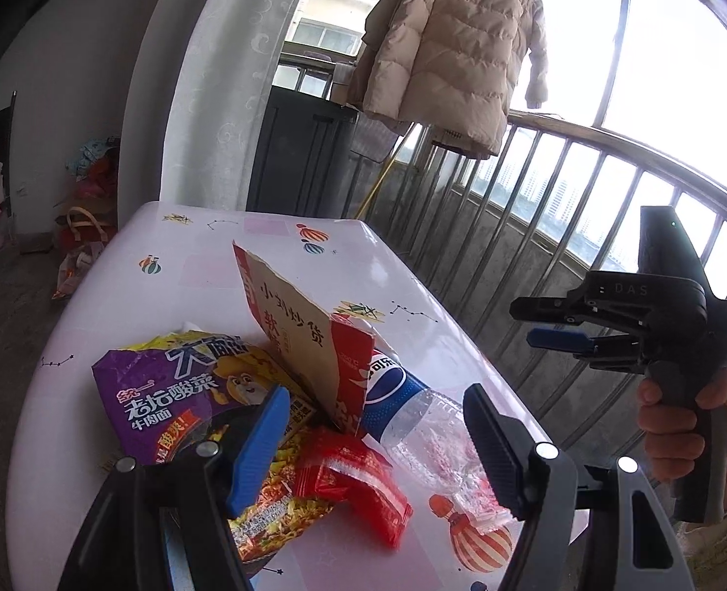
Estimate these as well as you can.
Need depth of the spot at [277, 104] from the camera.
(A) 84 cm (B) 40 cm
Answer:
(A)
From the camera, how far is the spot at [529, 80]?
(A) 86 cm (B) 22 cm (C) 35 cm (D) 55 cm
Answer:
(A)
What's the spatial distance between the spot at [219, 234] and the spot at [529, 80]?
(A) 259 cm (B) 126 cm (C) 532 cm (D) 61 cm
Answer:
(B)
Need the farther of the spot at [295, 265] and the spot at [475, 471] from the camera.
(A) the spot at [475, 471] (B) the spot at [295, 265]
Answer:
(B)
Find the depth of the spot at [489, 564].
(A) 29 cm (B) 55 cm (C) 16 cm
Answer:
(C)
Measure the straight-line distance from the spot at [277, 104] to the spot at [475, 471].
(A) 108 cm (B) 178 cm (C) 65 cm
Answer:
(A)
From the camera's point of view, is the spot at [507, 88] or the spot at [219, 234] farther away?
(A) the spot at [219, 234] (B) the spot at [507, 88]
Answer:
(B)
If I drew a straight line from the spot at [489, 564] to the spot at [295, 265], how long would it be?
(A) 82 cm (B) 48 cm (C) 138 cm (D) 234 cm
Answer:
(B)
